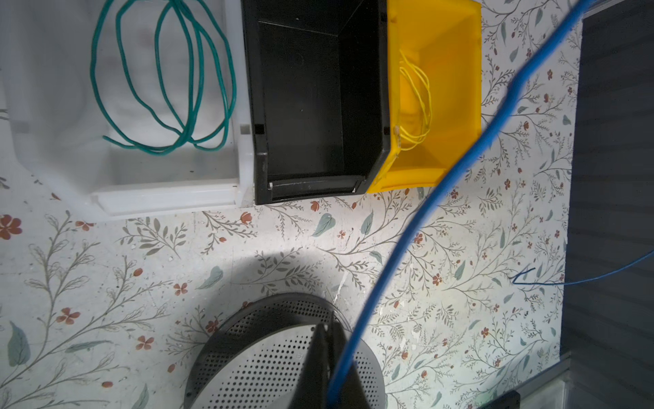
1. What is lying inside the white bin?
A loosely coiled green cord is in the white bin.
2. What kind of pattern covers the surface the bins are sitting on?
Small flowers, leaves and twigs
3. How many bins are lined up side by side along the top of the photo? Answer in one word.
Three
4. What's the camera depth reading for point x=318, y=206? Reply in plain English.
The camera depth at point x=318, y=206 is 274 millimeters.
